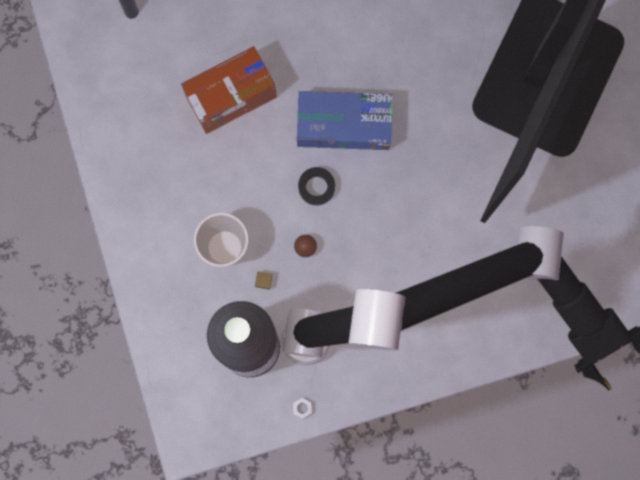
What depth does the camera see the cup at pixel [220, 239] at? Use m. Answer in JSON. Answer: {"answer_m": 1.88}
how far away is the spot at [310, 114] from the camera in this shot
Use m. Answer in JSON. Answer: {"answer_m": 1.86}
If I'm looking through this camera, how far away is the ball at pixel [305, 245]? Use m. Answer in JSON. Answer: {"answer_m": 1.84}
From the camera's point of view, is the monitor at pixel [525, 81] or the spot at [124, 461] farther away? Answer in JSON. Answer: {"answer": "spot at [124, 461]"}
